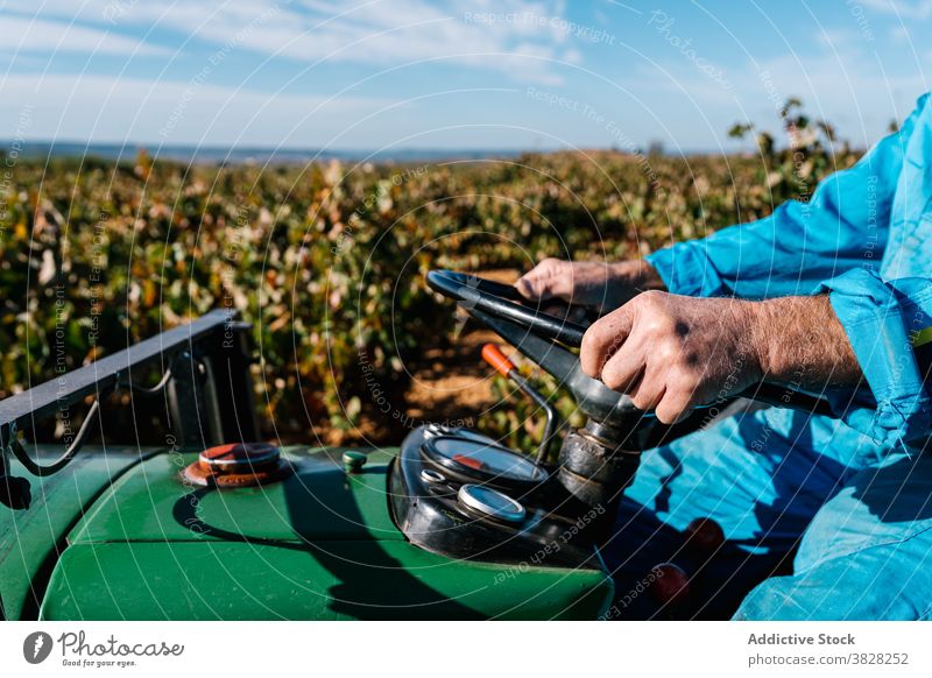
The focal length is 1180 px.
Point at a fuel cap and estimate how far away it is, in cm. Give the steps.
Position in the image: (238, 465)
Edge pixels: (184, 470), (289, 464)
Size in the image = √((289 − 184)² + (470 − 464)²) = 105 px
Physical size ≈ 9.5 cm
Depth = focal length × physical size / size in the image = 1180 × 9.5 / 105 = 106.8 cm
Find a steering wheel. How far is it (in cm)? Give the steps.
Position in the image: (567, 368)
Edge pixels: (428, 281), (830, 414)
Size in the image = √((830 − 428)² + (414 − 281)²) = 423 px
Physical size ≈ 36.9 cm
Depth = focal length × physical size / size in the image = 1180 × 36.9 / 423 = 102.9 cm
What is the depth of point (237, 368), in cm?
140.2
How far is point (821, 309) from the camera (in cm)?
92.9
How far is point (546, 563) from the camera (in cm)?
95.5
